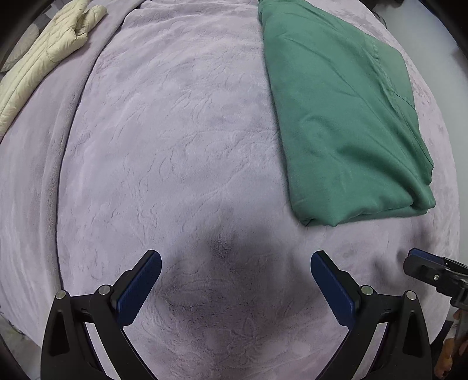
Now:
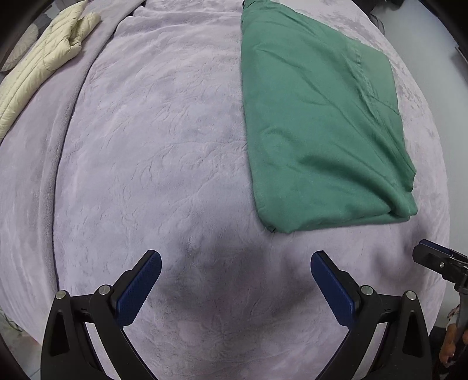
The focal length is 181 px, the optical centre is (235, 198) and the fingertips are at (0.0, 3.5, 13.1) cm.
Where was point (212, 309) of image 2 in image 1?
[244, 313]
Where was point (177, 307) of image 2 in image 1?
[205, 313]
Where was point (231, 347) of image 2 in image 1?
[262, 352]
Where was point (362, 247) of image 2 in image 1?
[387, 241]
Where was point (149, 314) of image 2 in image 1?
[171, 323]
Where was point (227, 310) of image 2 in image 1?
[260, 313]
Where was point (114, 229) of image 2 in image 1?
[129, 228]
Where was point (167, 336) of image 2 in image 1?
[191, 345]
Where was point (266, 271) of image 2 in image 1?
[300, 269]
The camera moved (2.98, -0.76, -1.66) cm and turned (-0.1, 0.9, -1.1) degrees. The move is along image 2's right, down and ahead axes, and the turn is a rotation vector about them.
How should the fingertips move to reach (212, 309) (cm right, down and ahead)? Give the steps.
In image 1: (244, 313)
Lens distortion: too large to triangulate
Depth: about 17.5 cm
Right of the camera: about -2.6 cm
Down from the camera: about 12.5 cm
Offset = (right, down, depth) - fingertips = (-2.6, 12.5, 17.5) - (0.0, 3.5, 13.1) = (-2.6, 9.0, 4.4) cm
Is that point where the fingertips would close? no
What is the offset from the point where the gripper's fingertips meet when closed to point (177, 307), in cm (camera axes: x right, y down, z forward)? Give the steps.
In image 1: (205, 313)
Lens distortion: too large to triangulate
Depth: about 17.3 cm
Right of the camera: about -6.6 cm
Down from the camera: about 12.5 cm
Offset = (right, down, depth) - fingertips = (-6.6, 12.5, 17.3) - (0.0, 3.5, 13.1) = (-6.6, 9.0, 4.2) cm
Is that point where the fingertips would close? no
